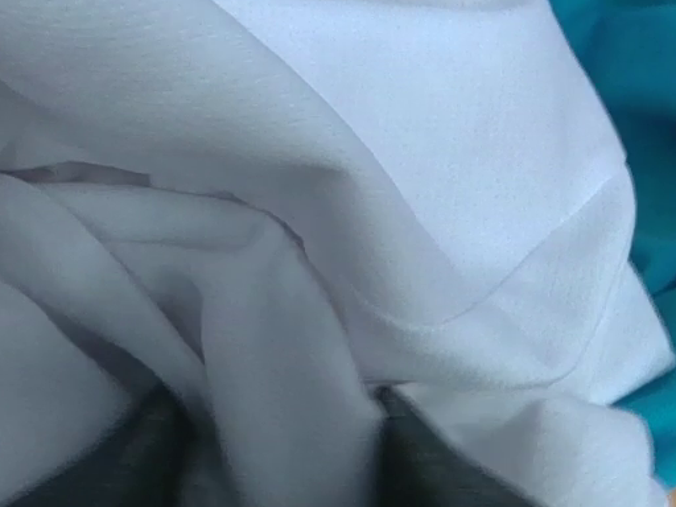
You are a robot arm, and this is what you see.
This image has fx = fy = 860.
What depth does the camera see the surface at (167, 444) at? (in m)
About 0.120 meters from the camera.

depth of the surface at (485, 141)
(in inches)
Around 5.9 inches.

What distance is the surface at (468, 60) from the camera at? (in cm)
Close to 15.1 centimeters.

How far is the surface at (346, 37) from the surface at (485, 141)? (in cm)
About 3.1 centimeters.

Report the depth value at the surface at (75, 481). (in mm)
That's 98 millimeters.

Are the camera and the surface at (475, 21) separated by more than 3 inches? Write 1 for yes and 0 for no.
1

